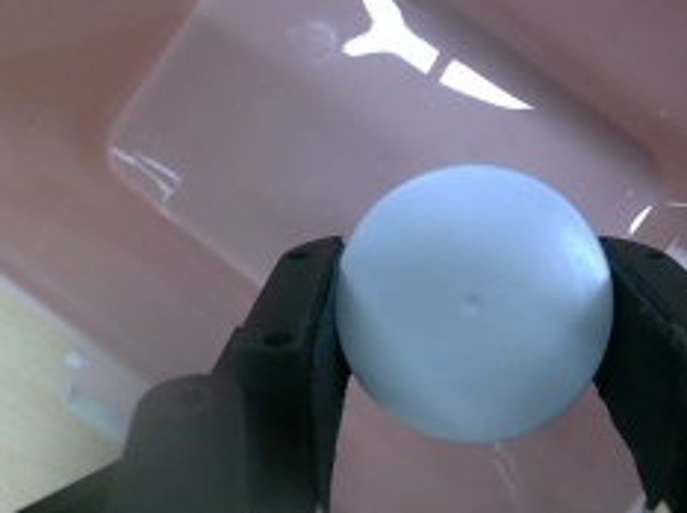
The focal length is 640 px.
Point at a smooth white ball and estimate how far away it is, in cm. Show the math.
Position in the image: (476, 281)
Edge pixels: (474, 166), (474, 440)
Size in pixels = 440 - 166 = 274 px
Physical size: about 4.0 cm
Distance from the camera = focal length * physical size / size in pixels = 640 * 4.0 / 274 = 9.3 cm
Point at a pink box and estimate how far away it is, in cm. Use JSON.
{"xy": [137, 81], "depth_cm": 26.8}
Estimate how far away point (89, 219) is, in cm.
22.0
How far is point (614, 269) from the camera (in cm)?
9.6
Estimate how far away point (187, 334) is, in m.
0.188
